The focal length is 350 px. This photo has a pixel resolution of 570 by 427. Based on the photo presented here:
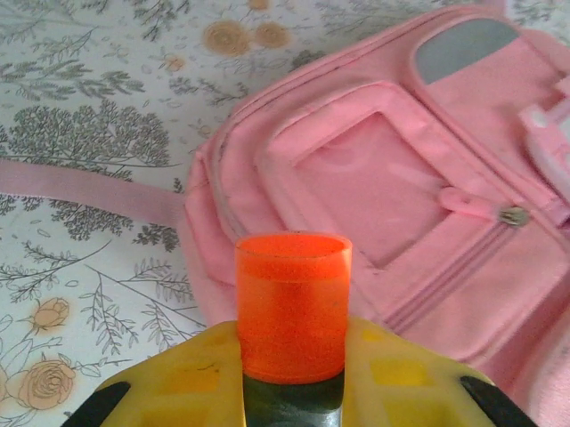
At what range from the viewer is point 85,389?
0.664 feet

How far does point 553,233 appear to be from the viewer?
0.18 meters

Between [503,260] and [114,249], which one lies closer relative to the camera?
[503,260]

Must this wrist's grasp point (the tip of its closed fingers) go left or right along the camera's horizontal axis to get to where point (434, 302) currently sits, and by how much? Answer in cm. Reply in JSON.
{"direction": "right", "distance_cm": 6.7}

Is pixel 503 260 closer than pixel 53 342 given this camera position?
Yes

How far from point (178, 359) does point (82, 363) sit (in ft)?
0.58

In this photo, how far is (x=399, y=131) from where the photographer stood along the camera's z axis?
0.21 metres

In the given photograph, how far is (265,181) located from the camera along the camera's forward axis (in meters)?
0.19

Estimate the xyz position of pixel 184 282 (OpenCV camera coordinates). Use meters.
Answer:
(-0.069, 0.046, 0.232)

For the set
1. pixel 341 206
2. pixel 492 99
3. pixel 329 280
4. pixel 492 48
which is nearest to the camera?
pixel 329 280

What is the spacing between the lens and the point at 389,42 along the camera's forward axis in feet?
0.80

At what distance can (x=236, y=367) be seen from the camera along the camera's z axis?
0.07m

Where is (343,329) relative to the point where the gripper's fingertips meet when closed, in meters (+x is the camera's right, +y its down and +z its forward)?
(0.011, -0.007, -0.012)

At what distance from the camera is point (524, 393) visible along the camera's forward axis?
0.15m

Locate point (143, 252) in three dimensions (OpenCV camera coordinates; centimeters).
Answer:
(-9.7, 2.6, 23.3)

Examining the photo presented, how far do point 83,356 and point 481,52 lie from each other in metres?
0.33

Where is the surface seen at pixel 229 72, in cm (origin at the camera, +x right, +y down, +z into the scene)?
(-4.9, -11.9, 29.1)

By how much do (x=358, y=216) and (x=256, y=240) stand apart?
11.6 centimetres

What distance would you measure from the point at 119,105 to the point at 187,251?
14.0cm

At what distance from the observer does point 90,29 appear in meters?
0.28

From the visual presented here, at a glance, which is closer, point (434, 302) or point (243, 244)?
point (243, 244)

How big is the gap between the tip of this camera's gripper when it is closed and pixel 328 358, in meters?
0.02

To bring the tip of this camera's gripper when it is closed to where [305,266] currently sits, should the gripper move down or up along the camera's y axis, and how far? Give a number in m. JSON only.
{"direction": "up", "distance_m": 0.023}

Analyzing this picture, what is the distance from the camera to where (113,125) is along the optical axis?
0.26m

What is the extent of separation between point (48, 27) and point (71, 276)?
200mm

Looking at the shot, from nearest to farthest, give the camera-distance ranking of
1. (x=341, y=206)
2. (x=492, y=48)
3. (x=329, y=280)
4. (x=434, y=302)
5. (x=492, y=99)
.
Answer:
(x=329, y=280)
(x=434, y=302)
(x=341, y=206)
(x=492, y=99)
(x=492, y=48)

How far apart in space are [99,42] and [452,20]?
0.27 metres
